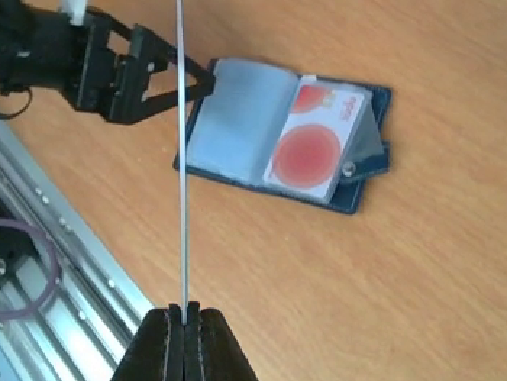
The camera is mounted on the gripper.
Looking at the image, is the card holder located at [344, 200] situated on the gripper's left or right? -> right
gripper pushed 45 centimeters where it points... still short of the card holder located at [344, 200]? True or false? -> False.
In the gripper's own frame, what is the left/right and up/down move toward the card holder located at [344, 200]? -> 11.6 centimeters to the right and 15.1 centimeters down.
